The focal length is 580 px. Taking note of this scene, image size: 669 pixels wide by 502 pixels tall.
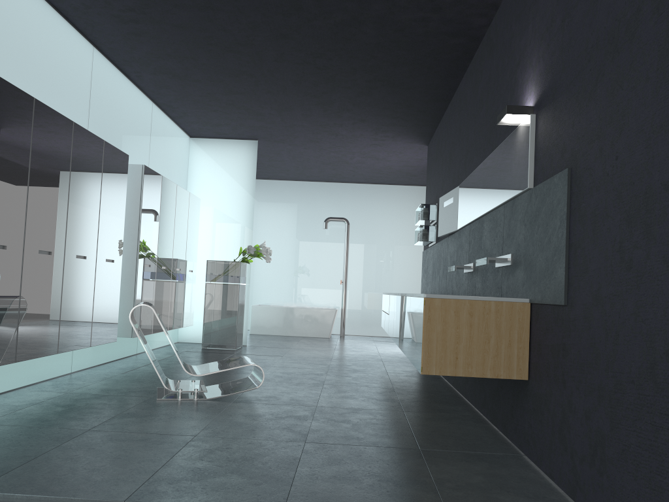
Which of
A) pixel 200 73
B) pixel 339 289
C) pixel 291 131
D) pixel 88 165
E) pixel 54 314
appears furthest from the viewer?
pixel 339 289

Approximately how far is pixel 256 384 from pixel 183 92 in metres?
4.65

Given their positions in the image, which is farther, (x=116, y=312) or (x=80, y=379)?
(x=116, y=312)

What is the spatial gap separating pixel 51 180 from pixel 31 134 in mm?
487

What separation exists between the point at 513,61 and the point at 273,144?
22.0 feet

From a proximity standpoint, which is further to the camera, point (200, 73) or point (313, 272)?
point (313, 272)

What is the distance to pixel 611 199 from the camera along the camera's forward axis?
2832 millimetres

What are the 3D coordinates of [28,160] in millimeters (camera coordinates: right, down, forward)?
(-2544, -857, 4814)

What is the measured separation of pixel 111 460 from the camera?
3.46 m

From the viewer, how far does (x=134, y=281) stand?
736 centimetres

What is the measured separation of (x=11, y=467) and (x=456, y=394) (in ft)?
14.7

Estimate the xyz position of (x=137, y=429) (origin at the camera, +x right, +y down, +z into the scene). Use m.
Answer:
(-1.43, 1.20, 4.22)

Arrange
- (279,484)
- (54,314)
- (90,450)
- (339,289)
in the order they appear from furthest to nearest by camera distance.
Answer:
1. (339,289)
2. (54,314)
3. (90,450)
4. (279,484)

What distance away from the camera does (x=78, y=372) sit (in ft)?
21.9

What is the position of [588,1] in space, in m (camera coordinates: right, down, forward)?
(1.42, -1.46, 3.23)

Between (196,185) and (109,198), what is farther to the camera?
(196,185)

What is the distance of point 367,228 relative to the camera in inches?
566

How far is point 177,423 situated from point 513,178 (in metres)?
3.21

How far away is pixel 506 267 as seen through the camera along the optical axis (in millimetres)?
4639

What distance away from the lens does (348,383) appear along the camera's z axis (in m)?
6.80

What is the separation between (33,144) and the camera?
16.0ft

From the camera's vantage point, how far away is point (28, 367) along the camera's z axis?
18.6 ft

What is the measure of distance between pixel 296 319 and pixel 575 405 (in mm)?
10233
